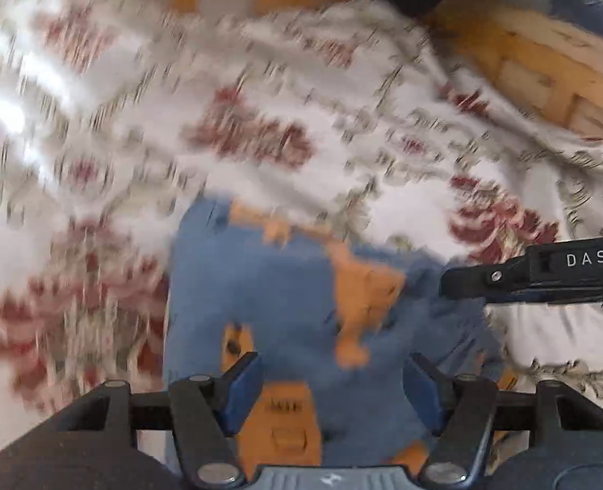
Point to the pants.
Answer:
(266,281)

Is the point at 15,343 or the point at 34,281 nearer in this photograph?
the point at 15,343

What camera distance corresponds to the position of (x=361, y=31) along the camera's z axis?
2.103ft

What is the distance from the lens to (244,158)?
39.7 centimetres

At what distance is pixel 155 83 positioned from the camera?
454mm

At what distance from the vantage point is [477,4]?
2.151ft

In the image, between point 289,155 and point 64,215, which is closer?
point 64,215

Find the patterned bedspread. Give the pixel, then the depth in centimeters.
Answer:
[277, 77], 53.9 centimeters

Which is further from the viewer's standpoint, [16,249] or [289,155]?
[289,155]

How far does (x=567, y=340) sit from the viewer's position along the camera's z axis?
0.267 metres

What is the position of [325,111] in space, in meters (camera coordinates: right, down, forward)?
(0.032, -0.190, 0.532)

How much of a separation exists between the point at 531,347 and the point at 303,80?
0.476 meters

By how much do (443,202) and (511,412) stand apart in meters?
0.328

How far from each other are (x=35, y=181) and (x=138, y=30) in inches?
13.29

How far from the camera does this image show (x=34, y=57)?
0.371m

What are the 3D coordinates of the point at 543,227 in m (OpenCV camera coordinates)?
(0.272, -0.023, 0.380)

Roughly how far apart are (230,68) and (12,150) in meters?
0.321

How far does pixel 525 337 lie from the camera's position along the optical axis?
0.883 ft

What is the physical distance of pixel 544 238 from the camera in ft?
1.219
